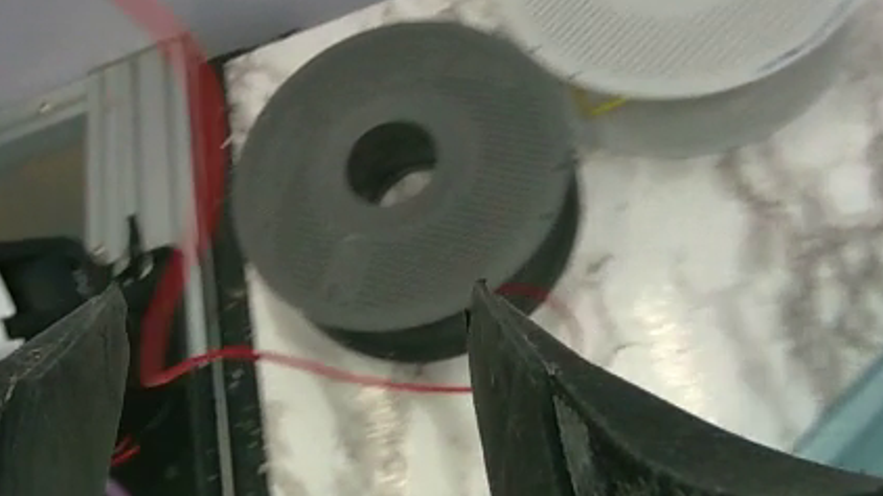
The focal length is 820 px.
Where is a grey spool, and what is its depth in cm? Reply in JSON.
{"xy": [438, 105], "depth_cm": 47.4}
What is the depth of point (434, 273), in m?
0.43
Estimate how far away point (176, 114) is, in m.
0.64
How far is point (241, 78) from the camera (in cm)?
63.5
